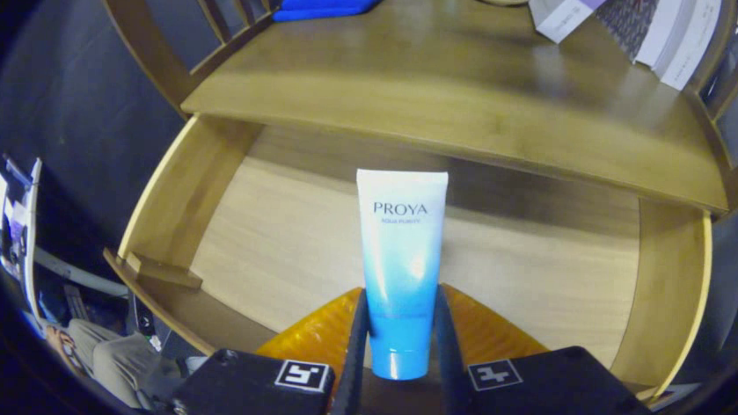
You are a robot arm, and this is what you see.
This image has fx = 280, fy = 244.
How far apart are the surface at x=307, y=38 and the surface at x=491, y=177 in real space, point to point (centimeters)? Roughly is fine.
About 27 centimeters
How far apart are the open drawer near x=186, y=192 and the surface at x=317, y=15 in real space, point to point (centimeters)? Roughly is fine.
About 29 centimeters
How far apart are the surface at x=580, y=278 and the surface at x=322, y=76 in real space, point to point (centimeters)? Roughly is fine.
About 32 centimeters
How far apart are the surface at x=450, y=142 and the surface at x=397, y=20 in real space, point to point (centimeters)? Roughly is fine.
About 21 centimeters
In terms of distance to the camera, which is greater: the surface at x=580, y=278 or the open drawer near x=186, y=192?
The open drawer near x=186, y=192
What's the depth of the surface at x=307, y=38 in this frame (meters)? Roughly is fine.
About 0.26 meters
